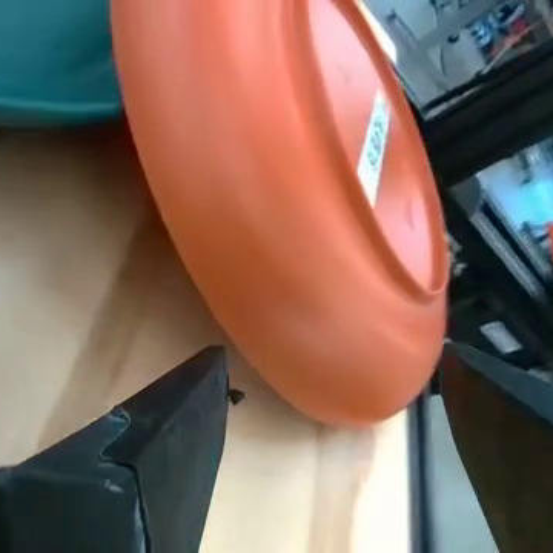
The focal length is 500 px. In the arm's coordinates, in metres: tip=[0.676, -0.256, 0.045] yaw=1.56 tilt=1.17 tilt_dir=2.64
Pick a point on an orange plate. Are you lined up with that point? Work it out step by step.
Orange plate: at (275, 129)
Going straight down, the gripper lands at: (226, 406)
Error right in the image ≈ -0.029 m (measured in the arm's xy plane; from this camera angle, the point appears right of the landing spot)
Error up in the image ≈ 0.046 m
Image right, in the arm's axes = (cos(yaw), sin(yaw)) = (cos(1.56), sin(1.56)) = (0.011, 1.000)
Image up, in the arm's axes = (-sin(yaw), cos(yaw)) = (-1.000, 0.011)
Move = error right × image right + error up × image up = -0.029 × (0.011, 1.000) + 0.046 × (-1.000, 0.011) = (-0.046, -0.028) m
Target = tip + move = (0.676, -0.256) + (-0.046, -0.028) = (0.630, -0.284) m
Length of the move = √((-0.046)² + (-0.028)²) = 0.054 m
Lined up (within 0.02 m)? 0.054 ≥ 0.02, so no
